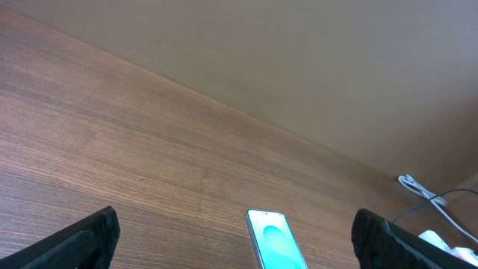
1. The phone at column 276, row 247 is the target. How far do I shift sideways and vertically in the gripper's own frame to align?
Right by 5.0 cm, down by 20.3 cm.
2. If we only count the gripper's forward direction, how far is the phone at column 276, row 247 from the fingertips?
15.1 cm.
